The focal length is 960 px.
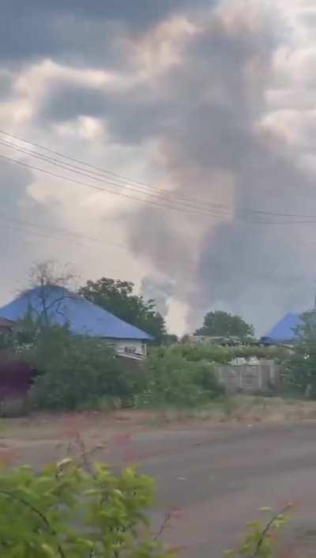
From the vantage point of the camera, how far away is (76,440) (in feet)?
17.4

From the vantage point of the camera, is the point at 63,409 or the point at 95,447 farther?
the point at 63,409

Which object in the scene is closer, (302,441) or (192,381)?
(302,441)

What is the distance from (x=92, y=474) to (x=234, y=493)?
970 cm

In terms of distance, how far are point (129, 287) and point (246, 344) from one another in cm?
1859

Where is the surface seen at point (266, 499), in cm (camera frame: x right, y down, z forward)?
(144, 292, 1264)

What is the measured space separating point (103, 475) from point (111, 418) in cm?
2520

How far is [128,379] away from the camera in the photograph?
108 feet

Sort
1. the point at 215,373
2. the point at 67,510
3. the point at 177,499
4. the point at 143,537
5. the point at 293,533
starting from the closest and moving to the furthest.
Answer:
the point at 67,510
the point at 143,537
the point at 293,533
the point at 177,499
the point at 215,373

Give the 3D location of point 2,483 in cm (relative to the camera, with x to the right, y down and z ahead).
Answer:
(-52, 68, 318)

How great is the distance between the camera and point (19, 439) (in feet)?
75.2

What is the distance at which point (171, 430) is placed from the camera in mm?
24641

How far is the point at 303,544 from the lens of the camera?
9.75 meters

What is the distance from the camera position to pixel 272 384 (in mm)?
42094

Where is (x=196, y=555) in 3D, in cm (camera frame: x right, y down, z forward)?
(36, 262, 906)

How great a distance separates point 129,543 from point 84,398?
28.2 m

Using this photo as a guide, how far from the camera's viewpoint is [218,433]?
23078mm

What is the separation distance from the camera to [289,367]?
41469mm

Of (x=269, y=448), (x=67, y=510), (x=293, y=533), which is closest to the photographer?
(x=67, y=510)

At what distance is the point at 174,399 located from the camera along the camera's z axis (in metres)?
31.8

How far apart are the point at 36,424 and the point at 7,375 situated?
4.40 m

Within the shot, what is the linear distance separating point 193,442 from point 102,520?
17571 mm
